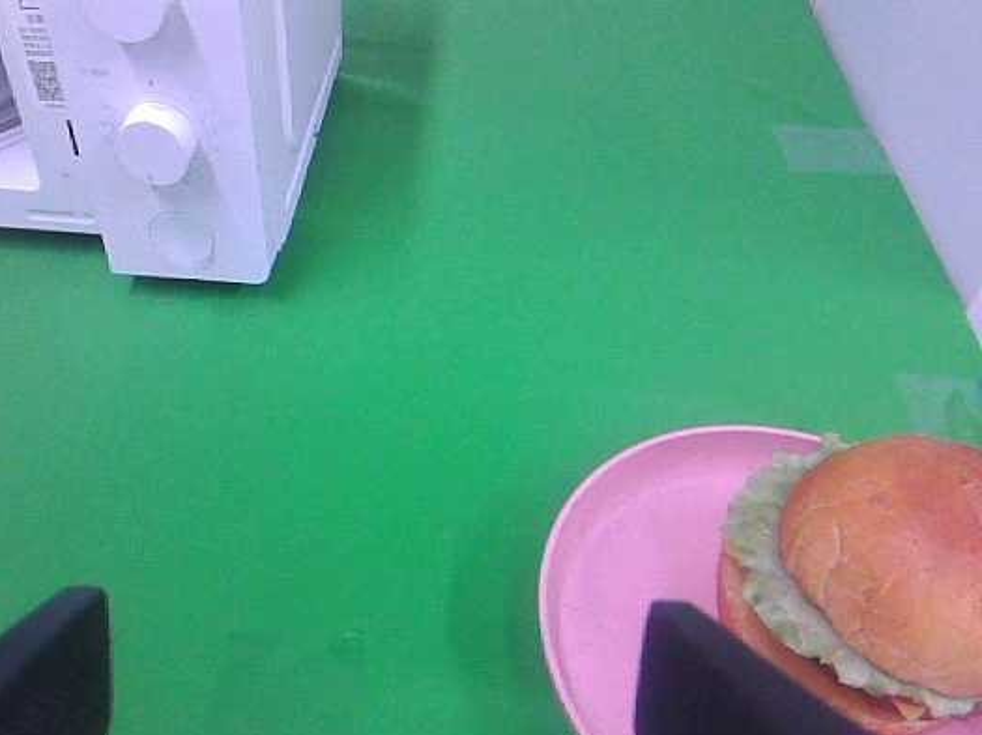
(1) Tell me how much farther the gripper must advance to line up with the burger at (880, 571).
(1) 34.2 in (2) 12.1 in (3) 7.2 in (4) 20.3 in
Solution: 3
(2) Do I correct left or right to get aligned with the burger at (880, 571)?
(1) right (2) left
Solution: 1
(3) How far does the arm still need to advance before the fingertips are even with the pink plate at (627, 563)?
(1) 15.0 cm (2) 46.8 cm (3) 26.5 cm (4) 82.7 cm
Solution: 3
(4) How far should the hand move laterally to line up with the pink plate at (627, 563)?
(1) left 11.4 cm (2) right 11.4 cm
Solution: 2
